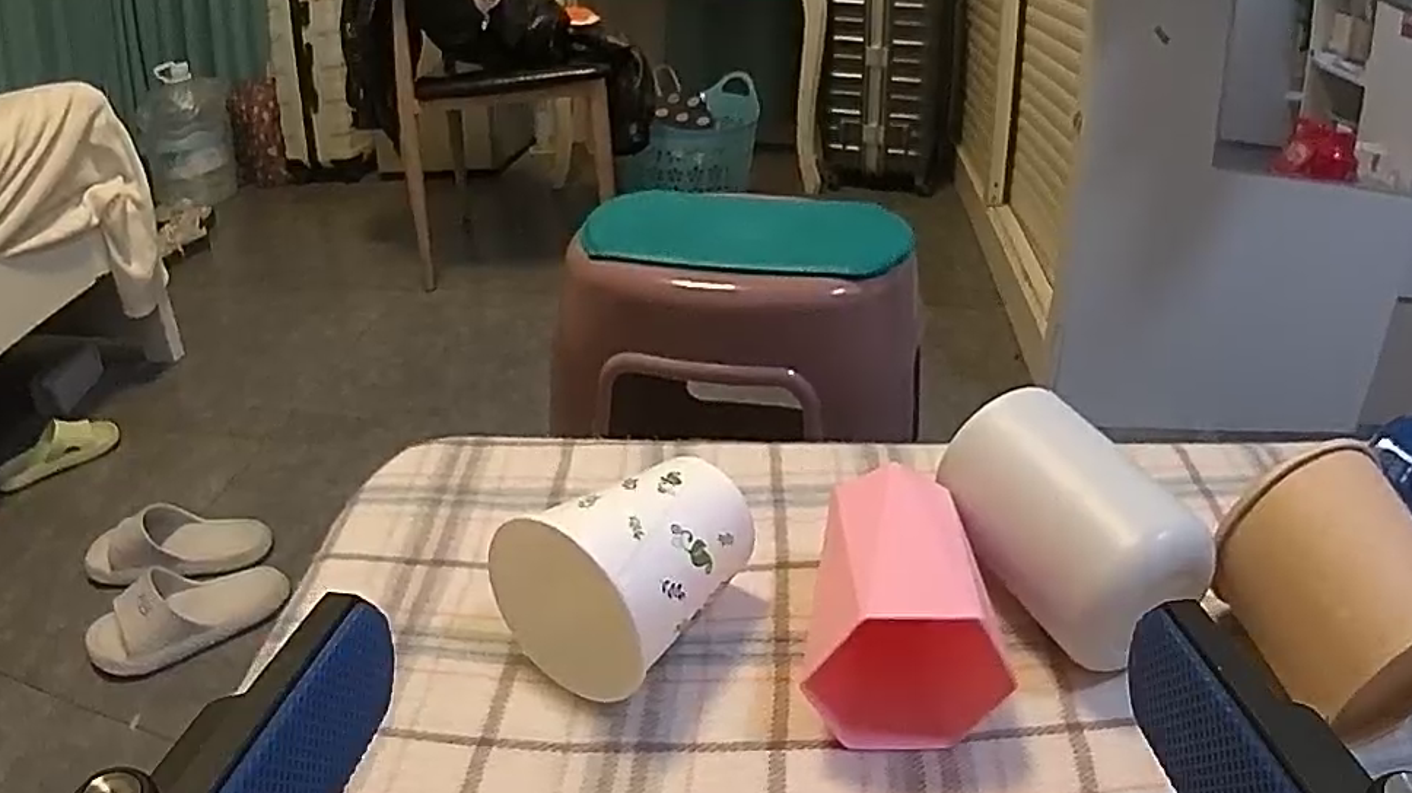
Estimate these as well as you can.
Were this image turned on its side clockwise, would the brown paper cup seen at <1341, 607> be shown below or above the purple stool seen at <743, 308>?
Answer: below
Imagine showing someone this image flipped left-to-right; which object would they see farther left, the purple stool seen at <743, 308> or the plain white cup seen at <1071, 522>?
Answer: the plain white cup
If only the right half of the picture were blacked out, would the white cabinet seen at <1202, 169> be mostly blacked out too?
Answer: yes
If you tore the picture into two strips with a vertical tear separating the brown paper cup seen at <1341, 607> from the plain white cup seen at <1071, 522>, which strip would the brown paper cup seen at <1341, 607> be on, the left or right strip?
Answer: right
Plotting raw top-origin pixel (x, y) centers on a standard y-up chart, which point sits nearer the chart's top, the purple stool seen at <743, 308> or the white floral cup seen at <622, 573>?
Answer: the white floral cup
